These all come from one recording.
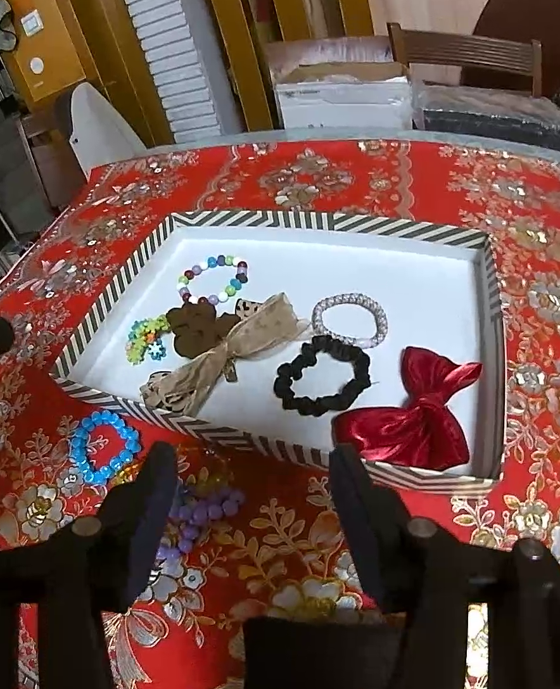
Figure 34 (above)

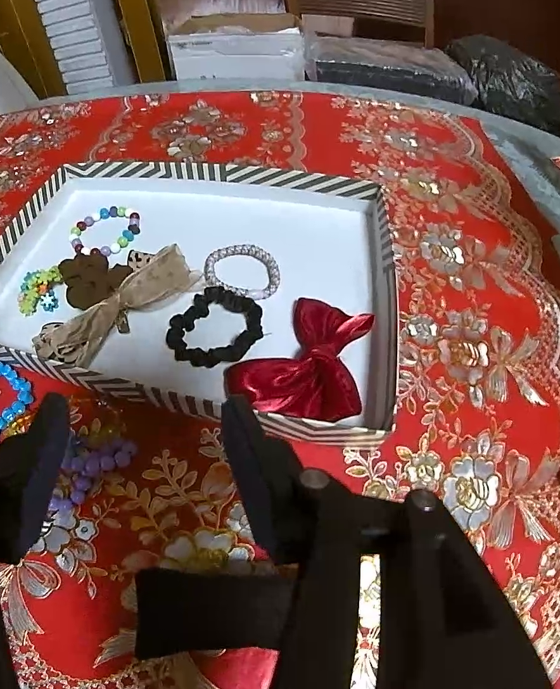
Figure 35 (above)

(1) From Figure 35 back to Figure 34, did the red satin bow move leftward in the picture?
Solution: no
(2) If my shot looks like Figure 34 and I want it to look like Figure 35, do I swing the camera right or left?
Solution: right
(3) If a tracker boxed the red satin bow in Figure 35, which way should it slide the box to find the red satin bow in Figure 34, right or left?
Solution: right
